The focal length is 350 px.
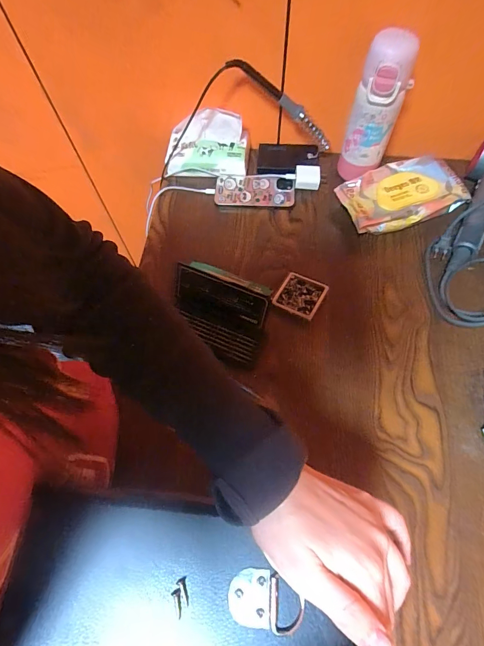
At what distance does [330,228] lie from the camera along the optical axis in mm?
563

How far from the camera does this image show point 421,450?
0.438 meters

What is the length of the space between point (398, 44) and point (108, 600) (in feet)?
1.935

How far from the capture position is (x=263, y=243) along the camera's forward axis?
56.8cm

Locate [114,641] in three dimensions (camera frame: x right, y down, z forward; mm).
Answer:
(-78, 195, 213)

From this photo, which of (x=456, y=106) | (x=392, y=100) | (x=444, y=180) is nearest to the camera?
(x=392, y=100)

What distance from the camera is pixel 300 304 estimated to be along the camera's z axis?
1.712 ft

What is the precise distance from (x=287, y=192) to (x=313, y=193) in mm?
50

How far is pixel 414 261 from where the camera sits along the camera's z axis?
0.541 m

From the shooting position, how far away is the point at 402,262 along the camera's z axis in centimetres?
54.3

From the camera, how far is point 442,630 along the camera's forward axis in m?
0.366

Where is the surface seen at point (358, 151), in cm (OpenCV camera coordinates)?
(17.7, -26.0, 52.7)

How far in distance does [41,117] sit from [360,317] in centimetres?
89.0

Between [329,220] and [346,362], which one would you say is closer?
[346,362]

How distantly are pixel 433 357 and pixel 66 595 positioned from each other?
1.548ft

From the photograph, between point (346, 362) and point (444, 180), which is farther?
point (444, 180)

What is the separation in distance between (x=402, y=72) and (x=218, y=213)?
12.55 inches

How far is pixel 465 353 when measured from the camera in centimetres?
47.0

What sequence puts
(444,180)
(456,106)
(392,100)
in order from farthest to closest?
(456,106) > (444,180) > (392,100)

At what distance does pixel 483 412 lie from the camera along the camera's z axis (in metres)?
0.445

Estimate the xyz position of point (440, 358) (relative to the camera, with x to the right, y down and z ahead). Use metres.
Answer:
(0.271, 0.048, 0.476)

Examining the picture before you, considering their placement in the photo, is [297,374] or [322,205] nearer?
[297,374]

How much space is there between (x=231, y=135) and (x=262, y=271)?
0.247 metres
